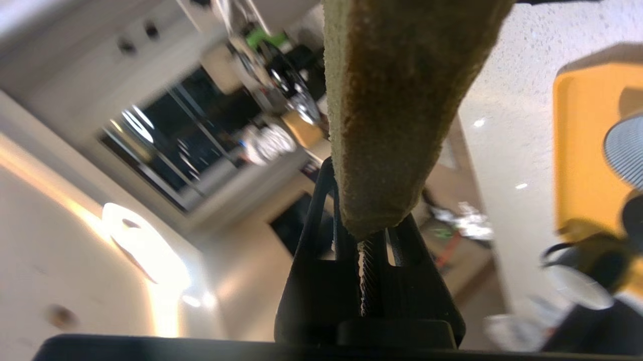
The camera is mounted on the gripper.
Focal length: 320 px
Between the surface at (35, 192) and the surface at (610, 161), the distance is 4.15 meters.
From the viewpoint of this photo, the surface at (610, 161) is 0.35 meters away.
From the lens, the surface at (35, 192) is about 3.11 meters away.
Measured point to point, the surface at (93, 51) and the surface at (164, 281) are 2.77 meters apart.
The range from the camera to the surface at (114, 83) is 3.68 meters.
